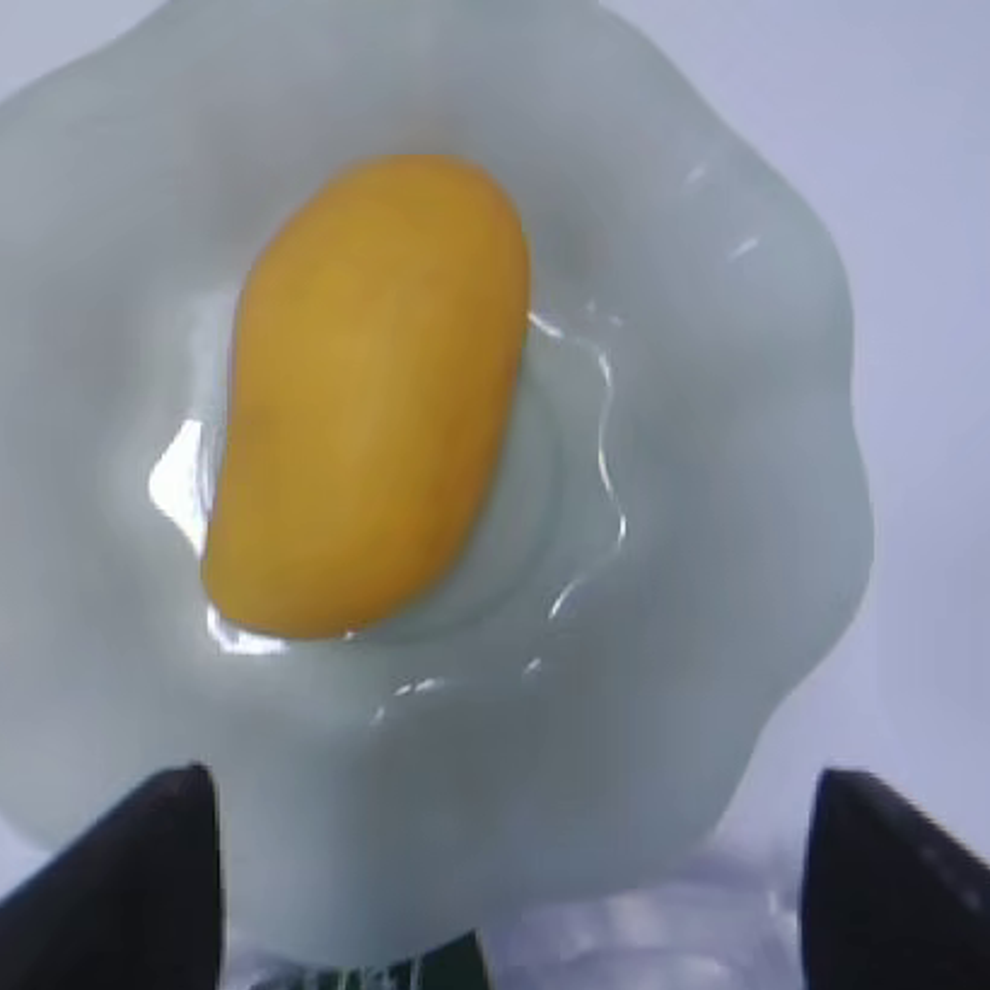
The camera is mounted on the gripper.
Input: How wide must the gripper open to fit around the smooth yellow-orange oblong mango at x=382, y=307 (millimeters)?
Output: 64 mm.
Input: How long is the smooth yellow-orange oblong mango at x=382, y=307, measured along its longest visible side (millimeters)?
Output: 108 mm.
